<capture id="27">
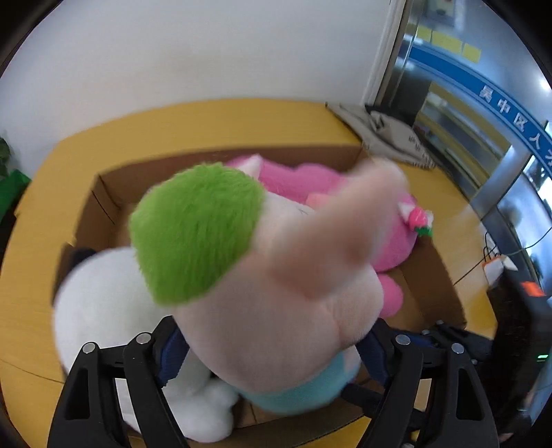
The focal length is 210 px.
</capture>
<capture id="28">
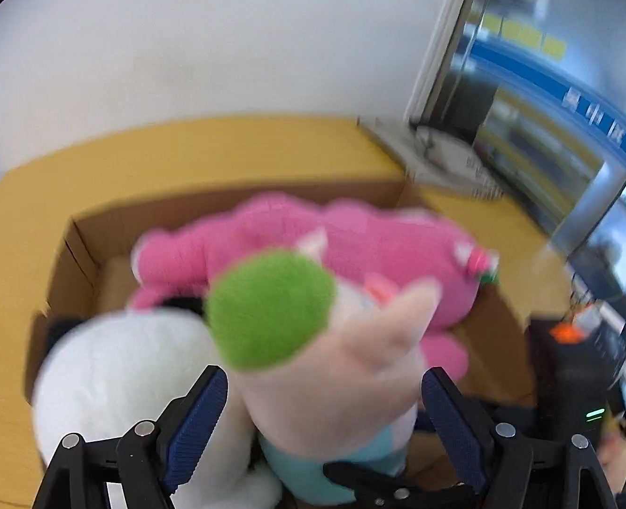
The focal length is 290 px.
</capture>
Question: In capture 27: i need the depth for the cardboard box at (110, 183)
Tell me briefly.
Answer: About 24.1cm.

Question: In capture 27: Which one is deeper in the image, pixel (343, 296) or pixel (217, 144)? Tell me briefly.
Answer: It would be pixel (217, 144).

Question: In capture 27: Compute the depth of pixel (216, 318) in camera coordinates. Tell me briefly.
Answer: Somewhere near 6.5cm.

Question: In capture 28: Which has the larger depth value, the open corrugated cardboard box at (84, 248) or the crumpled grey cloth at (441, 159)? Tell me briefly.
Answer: The crumpled grey cloth, it's more distant.

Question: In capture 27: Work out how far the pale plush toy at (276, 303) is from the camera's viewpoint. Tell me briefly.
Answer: The pale plush toy at (276, 303) sits about 6.5cm away.

